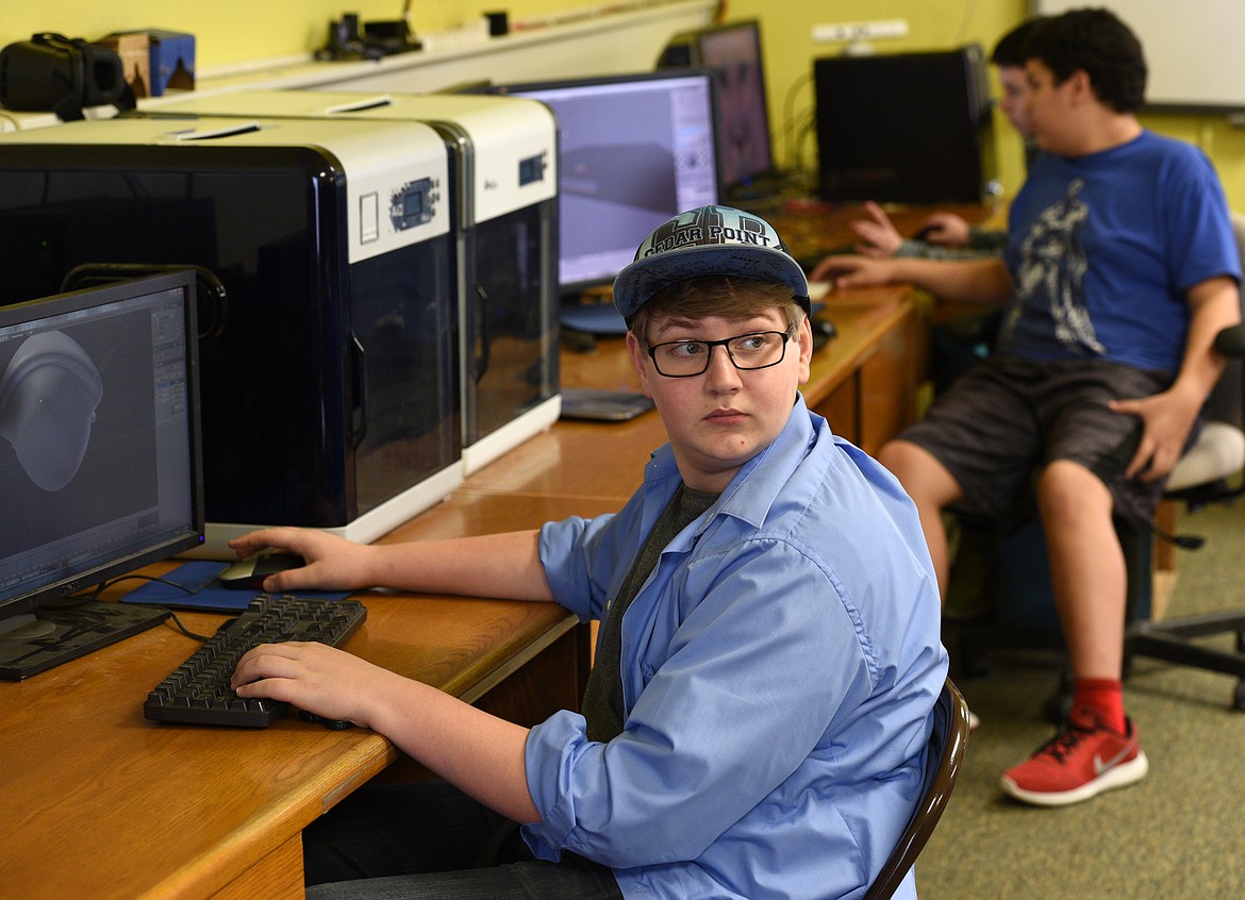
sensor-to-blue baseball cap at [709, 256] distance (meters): 2.22
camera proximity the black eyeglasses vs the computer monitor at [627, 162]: black eyeglasses
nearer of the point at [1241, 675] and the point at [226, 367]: point at [226, 367]
